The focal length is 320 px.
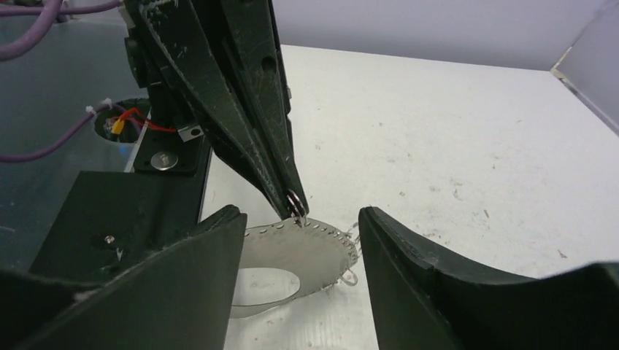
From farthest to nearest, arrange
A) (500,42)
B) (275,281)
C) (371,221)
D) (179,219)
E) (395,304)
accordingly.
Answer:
(500,42) → (179,219) → (275,281) → (371,221) → (395,304)

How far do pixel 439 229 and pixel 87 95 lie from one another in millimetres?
502

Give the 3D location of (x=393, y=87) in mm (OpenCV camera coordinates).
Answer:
(157, -158, 574)

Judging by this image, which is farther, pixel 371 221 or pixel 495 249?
pixel 495 249

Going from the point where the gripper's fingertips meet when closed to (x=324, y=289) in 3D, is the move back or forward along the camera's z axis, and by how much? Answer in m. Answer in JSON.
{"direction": "forward", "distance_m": 0.154}

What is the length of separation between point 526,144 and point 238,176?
0.462 m

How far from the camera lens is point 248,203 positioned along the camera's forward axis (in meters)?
0.360

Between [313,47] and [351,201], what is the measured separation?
0.423m

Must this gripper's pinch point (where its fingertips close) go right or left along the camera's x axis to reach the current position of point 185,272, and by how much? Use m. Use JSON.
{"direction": "left", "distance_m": 0.027}

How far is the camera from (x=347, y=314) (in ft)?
0.954

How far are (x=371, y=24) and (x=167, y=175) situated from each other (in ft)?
1.676

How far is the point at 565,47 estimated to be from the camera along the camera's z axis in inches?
28.20

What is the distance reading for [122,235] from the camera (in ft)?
1.015

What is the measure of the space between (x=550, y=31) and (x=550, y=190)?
45.3cm

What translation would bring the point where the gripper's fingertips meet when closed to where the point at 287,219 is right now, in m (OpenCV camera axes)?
(-0.007, 0.006, 0.021)

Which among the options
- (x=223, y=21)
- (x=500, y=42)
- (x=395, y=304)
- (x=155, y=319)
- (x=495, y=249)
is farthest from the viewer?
(x=500, y=42)

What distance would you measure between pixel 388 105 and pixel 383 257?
1.533ft

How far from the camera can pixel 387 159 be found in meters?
0.442

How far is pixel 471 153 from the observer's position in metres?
0.477

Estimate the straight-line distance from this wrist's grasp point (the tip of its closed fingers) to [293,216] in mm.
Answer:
22

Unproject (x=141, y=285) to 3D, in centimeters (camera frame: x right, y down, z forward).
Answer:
(-3.2, 2.2, 6.1)

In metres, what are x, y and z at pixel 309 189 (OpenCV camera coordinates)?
(0.002, 0.019, 0.386)

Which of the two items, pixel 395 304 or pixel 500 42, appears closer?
pixel 395 304

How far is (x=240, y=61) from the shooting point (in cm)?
15.2

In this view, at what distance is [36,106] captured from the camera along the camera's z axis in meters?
0.414

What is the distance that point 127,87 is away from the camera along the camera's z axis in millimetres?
467

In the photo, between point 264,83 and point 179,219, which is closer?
point 264,83
